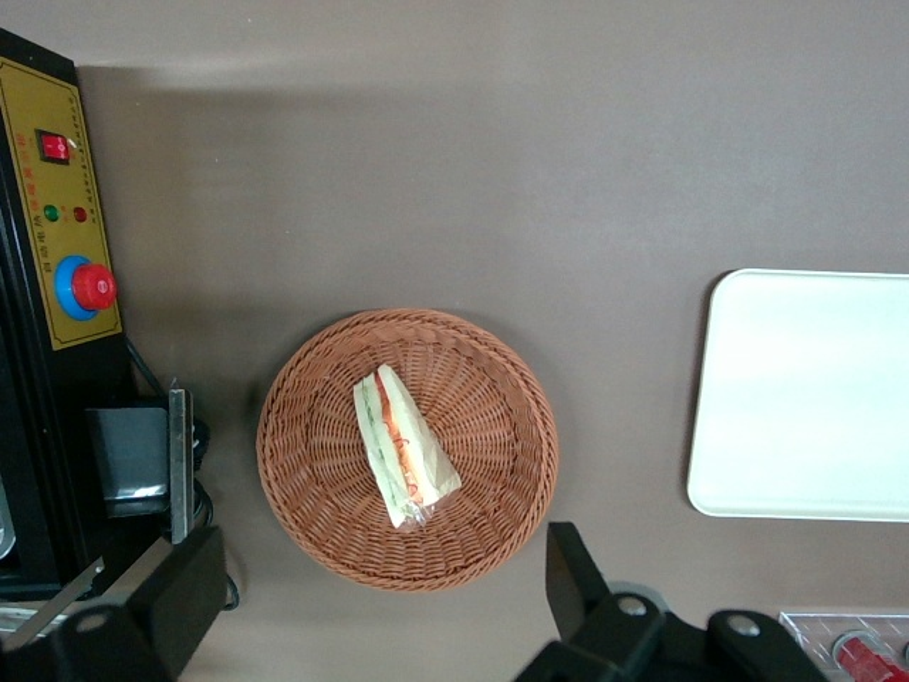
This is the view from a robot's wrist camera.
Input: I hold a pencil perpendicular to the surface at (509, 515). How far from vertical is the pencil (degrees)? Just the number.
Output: 59
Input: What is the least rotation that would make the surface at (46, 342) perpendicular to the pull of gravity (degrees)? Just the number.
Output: 85
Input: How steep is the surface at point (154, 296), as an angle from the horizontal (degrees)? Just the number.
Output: 0
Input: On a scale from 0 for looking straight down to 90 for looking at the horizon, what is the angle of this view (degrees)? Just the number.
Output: 11
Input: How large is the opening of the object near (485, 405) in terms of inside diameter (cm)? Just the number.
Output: 27.4
